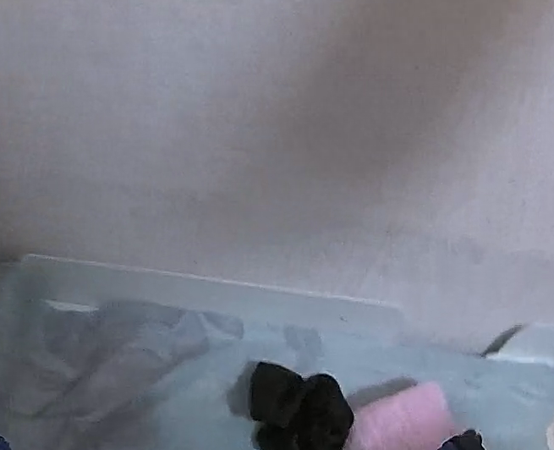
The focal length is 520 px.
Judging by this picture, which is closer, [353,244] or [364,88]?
[364,88]

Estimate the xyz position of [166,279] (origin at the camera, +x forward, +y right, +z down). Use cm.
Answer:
(32.3, -7.0, 3.4)

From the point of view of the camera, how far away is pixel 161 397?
303mm

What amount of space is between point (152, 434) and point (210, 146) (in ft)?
0.55

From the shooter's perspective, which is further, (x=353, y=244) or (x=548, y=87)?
(x=353, y=244)

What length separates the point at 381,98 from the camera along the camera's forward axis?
248mm

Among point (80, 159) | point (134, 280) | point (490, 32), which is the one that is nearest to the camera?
point (490, 32)

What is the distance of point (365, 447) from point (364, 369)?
6.9 centimetres

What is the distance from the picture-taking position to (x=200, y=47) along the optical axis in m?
0.23

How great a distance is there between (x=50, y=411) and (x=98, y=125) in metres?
0.17

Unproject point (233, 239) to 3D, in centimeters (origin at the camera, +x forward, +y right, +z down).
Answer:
(30.6, -2.6, 0.9)

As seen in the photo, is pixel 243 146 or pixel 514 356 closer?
pixel 243 146

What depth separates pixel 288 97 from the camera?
9.77 inches

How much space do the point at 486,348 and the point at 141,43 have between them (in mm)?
326

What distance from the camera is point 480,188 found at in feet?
0.93

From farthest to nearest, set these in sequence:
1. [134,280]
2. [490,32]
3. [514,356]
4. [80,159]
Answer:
[514,356] → [134,280] → [80,159] → [490,32]

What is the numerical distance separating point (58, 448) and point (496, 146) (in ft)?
0.98

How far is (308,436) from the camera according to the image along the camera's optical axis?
0.930 feet

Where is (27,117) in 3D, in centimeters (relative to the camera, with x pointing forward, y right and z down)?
(24.6, -12.7, -6.0)

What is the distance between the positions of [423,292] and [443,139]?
11.6 centimetres

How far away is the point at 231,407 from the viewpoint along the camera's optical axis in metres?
0.31

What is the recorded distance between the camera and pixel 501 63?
23.3 centimetres

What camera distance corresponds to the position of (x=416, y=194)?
0.29m
